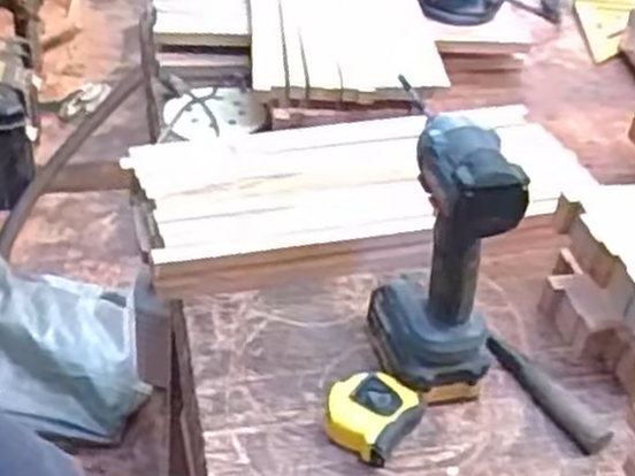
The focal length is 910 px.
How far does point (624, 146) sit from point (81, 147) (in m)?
2.011

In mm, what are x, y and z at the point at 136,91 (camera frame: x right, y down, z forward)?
(-583, -472, 2892)

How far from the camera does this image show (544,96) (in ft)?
4.204

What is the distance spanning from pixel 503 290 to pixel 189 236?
33.1cm

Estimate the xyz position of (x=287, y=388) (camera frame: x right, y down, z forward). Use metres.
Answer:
(-0.027, 0.132, 0.799)

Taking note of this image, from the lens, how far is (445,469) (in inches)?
29.38

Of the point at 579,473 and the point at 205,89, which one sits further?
the point at 205,89

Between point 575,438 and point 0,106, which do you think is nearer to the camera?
point 575,438

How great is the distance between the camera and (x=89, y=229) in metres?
2.420

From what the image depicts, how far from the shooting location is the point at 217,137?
107.8 centimetres

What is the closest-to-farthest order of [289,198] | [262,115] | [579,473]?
1. [579,473]
2. [289,198]
3. [262,115]

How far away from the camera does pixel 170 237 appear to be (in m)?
0.867

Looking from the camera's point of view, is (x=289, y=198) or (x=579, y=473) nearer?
(x=579, y=473)

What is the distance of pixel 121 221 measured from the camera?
8.034 ft

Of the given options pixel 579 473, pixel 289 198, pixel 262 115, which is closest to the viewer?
pixel 579 473

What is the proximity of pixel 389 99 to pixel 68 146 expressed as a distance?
195.1cm

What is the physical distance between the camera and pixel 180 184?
3.049ft

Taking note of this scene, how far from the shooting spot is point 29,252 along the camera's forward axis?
7.766ft

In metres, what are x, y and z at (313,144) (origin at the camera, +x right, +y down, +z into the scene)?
(-0.005, -0.103, 0.998)

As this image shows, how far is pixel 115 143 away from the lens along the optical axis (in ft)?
9.245

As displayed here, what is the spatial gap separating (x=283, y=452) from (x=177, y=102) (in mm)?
552

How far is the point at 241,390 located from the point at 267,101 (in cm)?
41.8

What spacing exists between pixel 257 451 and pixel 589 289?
0.344 m
